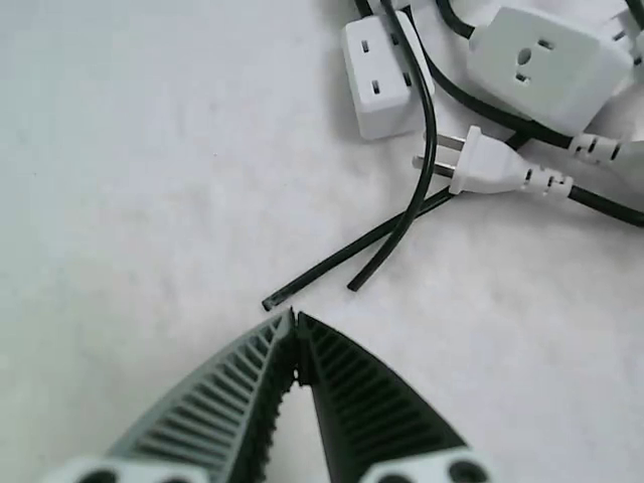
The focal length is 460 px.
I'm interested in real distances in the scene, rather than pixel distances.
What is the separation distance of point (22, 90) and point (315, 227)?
0.15 m

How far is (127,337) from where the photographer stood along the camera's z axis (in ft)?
0.52

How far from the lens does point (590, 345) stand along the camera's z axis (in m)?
0.13

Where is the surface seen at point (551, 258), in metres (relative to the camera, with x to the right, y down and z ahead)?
(0.074, 0.007, 0.142)

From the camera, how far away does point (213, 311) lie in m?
0.15

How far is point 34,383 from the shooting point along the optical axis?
16.0 centimetres

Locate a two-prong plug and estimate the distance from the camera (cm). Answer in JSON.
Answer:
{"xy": [489, 166], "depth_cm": 14.1}

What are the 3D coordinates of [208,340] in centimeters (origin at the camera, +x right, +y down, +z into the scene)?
(-3.4, 3.5, 15.3)

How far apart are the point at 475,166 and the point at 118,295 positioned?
0.422ft

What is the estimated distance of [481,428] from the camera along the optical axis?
0.13 meters

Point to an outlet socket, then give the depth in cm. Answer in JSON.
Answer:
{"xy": [381, 62], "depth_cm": 15.6}

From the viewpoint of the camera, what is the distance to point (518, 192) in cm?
14.8

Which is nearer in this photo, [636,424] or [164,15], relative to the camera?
[636,424]

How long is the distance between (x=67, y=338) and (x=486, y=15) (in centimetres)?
19.0

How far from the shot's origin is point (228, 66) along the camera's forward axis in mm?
182

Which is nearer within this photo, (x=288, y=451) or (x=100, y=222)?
(x=288, y=451)

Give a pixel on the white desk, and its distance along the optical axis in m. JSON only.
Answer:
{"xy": [152, 152], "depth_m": 0.178}

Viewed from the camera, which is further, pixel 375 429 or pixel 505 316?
pixel 505 316

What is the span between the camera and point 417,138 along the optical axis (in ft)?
0.52

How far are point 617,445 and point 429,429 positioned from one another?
75 millimetres
